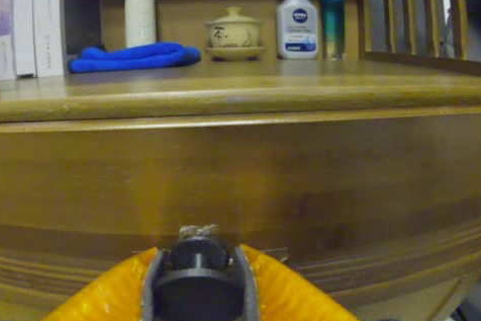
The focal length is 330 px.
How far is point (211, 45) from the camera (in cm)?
44.2
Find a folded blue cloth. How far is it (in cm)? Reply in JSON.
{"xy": [134, 58], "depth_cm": 36.3}
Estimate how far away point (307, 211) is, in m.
0.161
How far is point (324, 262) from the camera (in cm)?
16.4
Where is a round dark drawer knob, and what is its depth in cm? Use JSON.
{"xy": [196, 279], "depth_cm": 10.6}
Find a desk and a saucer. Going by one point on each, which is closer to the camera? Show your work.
Desk: at (195, 96), depth: about 16.5 cm
Saucer: at (234, 56), depth: about 42.9 cm
Comparison: 16.5 < 42.9
Answer: desk
